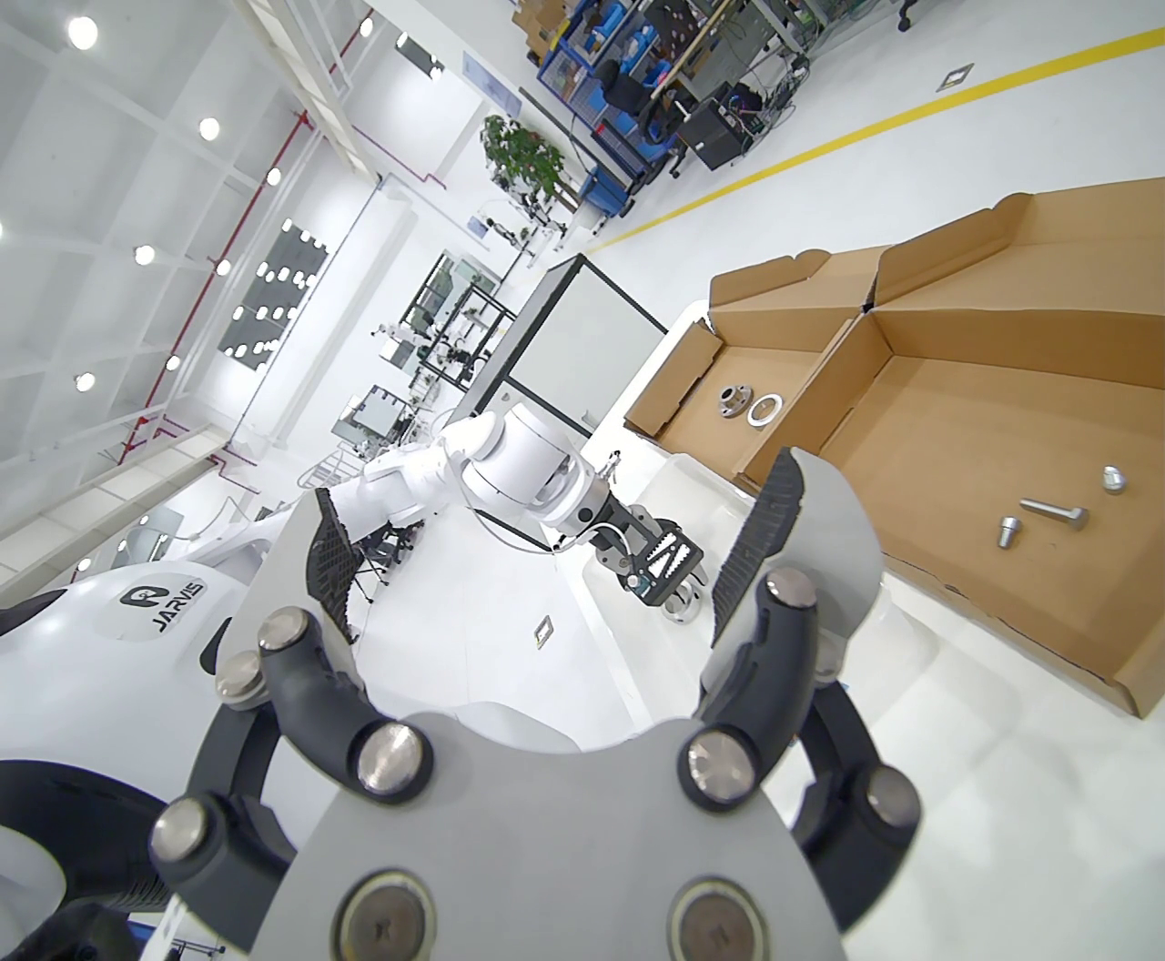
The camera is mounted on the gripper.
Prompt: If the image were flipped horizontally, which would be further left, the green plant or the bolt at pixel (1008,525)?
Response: the bolt

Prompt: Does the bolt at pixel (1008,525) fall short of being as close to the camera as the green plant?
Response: no

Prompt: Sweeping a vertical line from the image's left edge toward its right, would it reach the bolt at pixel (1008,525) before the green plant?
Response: no

